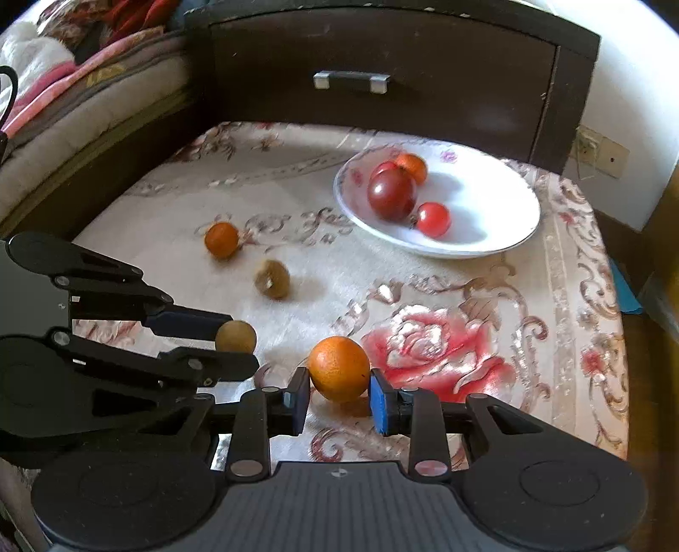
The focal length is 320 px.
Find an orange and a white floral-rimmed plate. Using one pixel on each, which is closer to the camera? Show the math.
Orange: pixel (338, 364), depth ~ 13.6 cm
White floral-rimmed plate: pixel (491, 204), depth ~ 27.0 cm
Depths: 13.6 < 27.0
Closer to the camera: orange
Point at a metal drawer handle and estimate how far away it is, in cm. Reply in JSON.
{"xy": [373, 83], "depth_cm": 29.9}
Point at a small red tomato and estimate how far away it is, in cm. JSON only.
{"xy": [432, 223], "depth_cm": 23.4}
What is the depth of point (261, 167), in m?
0.348
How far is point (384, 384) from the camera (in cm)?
11.6
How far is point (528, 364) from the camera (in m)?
0.179
